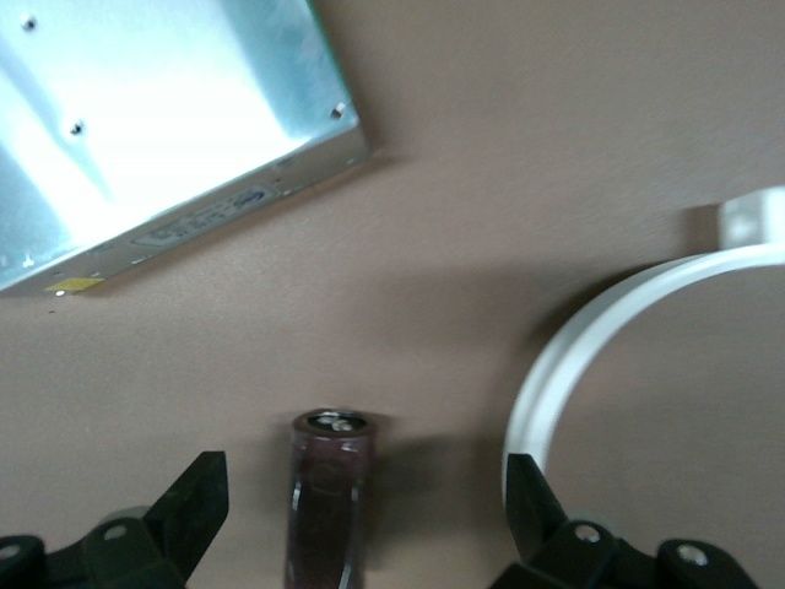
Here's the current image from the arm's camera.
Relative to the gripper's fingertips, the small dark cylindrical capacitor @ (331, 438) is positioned 1.1cm left, 1.7cm up and 0.6cm back.
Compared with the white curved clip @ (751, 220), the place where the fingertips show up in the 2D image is lower.
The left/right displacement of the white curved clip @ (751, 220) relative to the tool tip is 12.7cm right.
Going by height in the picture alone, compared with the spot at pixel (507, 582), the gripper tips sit higher.
